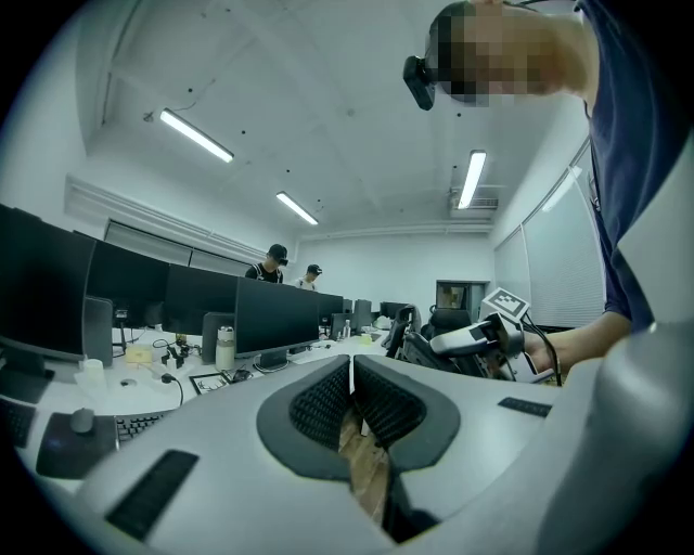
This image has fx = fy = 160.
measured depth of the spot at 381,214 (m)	4.0
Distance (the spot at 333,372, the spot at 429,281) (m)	3.7
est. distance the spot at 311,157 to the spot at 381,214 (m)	2.2
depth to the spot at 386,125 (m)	1.8
